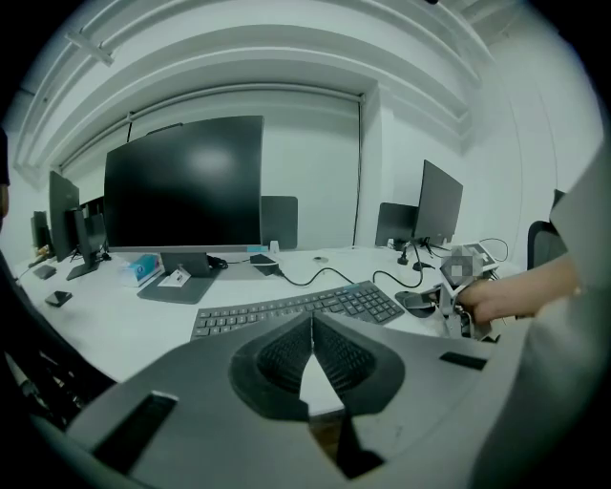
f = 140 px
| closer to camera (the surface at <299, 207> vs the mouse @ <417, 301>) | The mouse @ <417, 301>. |
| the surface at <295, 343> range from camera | 3.3 inches. |
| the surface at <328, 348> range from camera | 3.3 inches. |
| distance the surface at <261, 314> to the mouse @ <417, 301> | 13.0 inches. |
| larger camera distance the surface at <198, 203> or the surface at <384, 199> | The surface at <384, 199>. |
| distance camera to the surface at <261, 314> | 9.7 inches. |
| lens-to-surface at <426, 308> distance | 10.2 inches. |
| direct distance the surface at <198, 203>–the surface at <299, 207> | 25.4 inches. |
